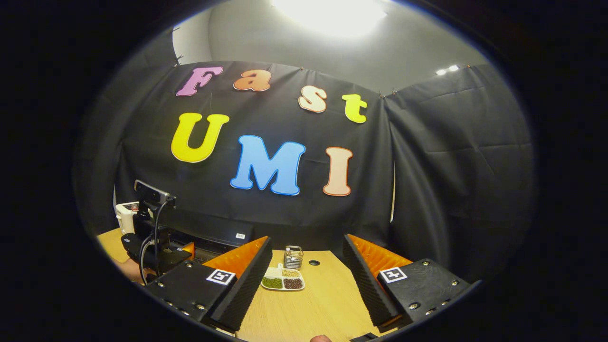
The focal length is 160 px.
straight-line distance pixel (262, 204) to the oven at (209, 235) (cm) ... 34
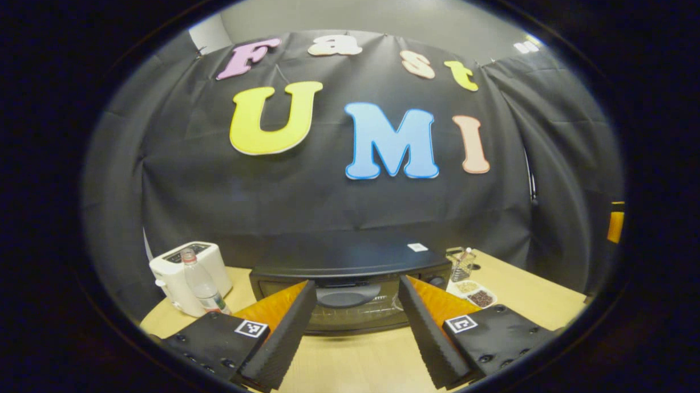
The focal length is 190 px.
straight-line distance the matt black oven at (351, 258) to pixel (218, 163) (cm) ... 58
